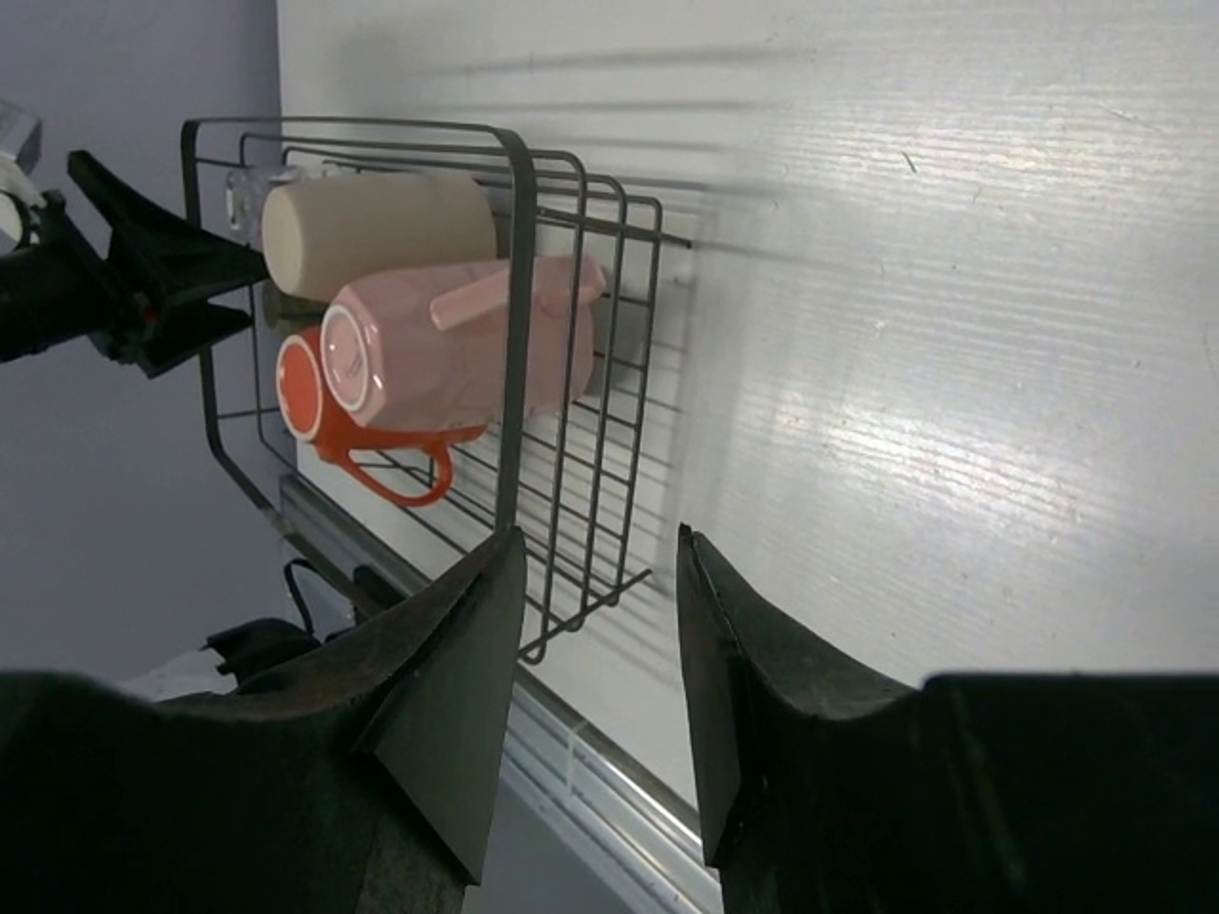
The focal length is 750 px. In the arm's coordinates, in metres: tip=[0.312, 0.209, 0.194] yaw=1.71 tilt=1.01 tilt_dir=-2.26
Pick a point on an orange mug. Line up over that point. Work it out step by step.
Orange mug: pixel (315, 417)
Spot straight below the gripper: (983, 435)
Gap right in the picture: about -0.283 m
Gap up in the picture: about -0.012 m (measured parallel to the ground, though from here the point appears above the landing spot)
Picture right, in the arm's axes = (cos(yaw), sin(yaw)) = (cos(1.71), sin(1.71)) = (-0.139, 0.990)
Picture up, in the arm's axes = (-sin(yaw), cos(yaw)) = (-0.990, -0.139)
Move = gap right * picture right + gap up * picture up = -0.283 * (-0.139, 0.990) + (-0.012) * (-0.990, -0.139) = (0.051, -0.279) m
New position = tip + move = (0.312, 0.209) + (0.051, -0.279) = (0.363, -0.070) m
Length of the move = sqrt(0.051^2 + (-0.279)^2) = 0.284 m
Lined up to begin with (within 0.02 m)? 0.284 >= 0.02, so no
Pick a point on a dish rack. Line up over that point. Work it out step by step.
Dish rack: pixel (539, 452)
Spot straight below the gripper: (983, 435)
Gap right in the picture: about -0.262 m
Gap up in the picture: about -0.044 m
Picture right, in the arm's axes = (cos(yaw), sin(yaw)) = (cos(1.71), sin(1.71)) = (-0.139, 0.990)
Picture up, in the arm's axes = (-sin(yaw), cos(yaw)) = (-0.990, -0.139)
Move = gap right * picture right + gap up * picture up = -0.262 * (-0.139, 0.990) + (-0.044) * (-0.990, -0.139) = (0.080, -0.253) m
New position = tip + move = (0.312, 0.209) + (0.080, -0.253) = (0.392, -0.044) m
Length of the move = sqrt(0.080^2 + (-0.253)^2) = 0.265 m
Lined up to begin with (within 0.02 m)? 0.265 >= 0.02, so no
